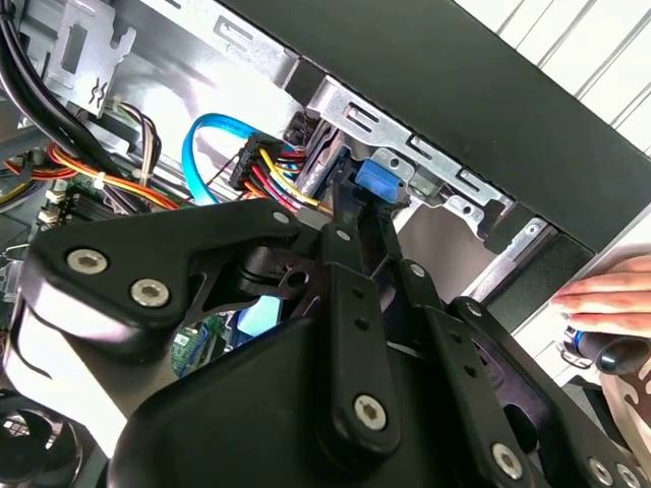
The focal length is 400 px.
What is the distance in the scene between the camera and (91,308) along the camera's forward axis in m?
0.064

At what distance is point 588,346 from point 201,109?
1.251 ft

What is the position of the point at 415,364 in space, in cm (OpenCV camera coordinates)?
(2.0, 2.8, 9.0)

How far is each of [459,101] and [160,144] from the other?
0.197 meters

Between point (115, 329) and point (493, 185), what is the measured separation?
5.02 inches

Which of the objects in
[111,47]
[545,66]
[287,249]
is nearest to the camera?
[287,249]

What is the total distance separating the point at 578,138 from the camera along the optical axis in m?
0.131

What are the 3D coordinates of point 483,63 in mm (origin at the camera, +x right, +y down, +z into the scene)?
(48, -54, 121)

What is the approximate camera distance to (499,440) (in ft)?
0.227

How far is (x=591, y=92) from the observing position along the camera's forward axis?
0.289m

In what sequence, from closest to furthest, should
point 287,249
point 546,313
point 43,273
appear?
point 43,273 < point 287,249 < point 546,313

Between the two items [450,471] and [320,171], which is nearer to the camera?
[450,471]

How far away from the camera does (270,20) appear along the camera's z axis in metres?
0.117

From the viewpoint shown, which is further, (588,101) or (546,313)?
(546,313)

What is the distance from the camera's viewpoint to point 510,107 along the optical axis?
0.127 metres

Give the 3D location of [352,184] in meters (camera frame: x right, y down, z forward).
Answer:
(0.011, -0.022, 0.156)

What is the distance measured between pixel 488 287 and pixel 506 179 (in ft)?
0.157

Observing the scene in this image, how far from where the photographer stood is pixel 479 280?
0.542 ft

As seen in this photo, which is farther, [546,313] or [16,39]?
[546,313]

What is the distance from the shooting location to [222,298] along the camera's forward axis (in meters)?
0.111

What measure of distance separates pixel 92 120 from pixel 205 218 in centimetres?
25.2

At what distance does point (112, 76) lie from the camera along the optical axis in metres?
0.227
